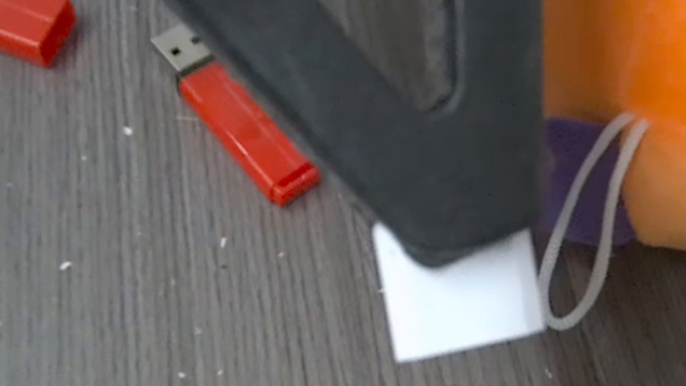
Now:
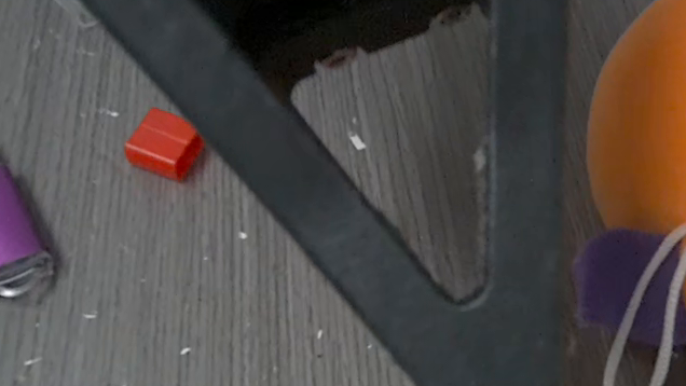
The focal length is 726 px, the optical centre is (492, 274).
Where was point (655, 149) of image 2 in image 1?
[593, 27]
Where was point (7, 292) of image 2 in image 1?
out of view
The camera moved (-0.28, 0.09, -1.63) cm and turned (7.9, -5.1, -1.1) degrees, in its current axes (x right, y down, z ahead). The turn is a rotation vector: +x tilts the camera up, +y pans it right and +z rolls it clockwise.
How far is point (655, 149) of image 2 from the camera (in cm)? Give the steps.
Match in image 1: (593, 27)
Lens distortion: small, but non-square pixels can throw off triangulation
Depth: about 16.7 cm
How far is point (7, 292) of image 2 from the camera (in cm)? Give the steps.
Match in image 1: out of view, so can't triangulate
Depth: about 18.4 cm
